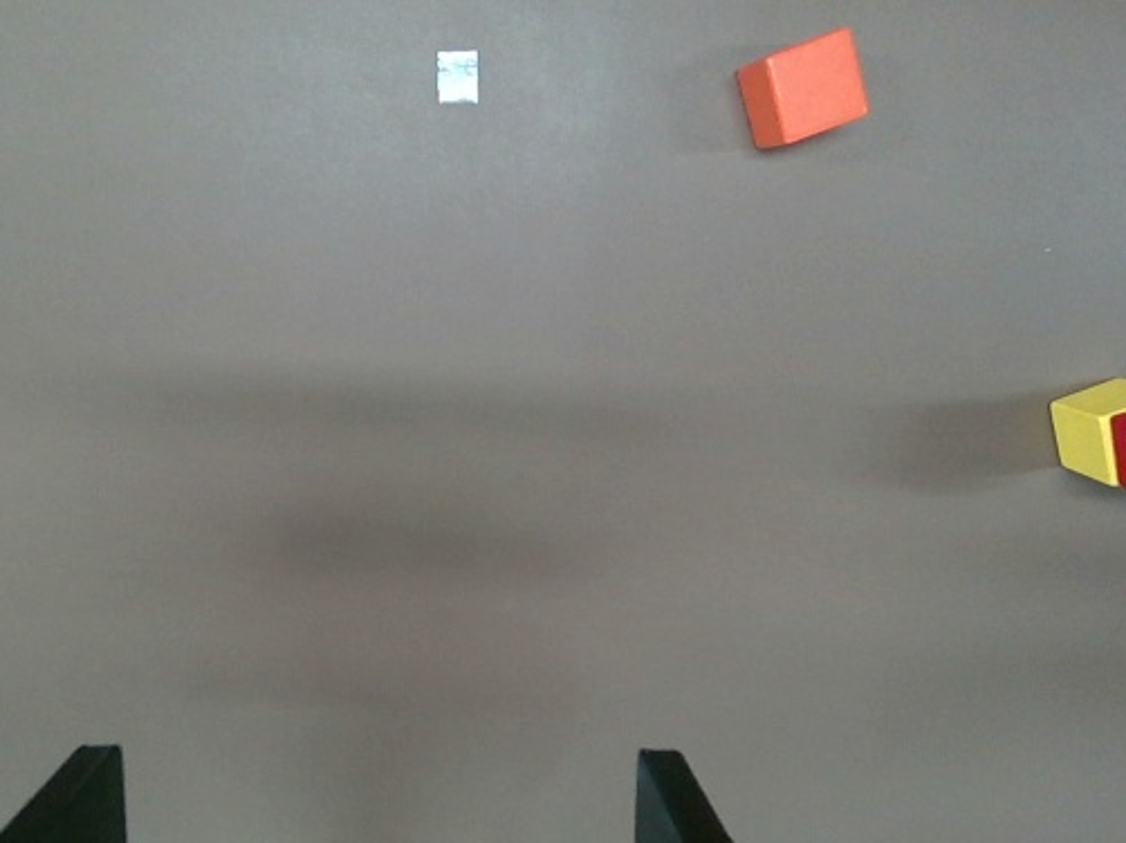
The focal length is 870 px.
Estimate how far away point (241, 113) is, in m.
0.532
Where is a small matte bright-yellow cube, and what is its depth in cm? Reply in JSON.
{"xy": [1086, 413], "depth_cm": 55.0}
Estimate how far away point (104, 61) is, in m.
0.524
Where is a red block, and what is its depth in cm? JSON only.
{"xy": [801, 93], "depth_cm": 48.6}
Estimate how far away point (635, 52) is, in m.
0.525
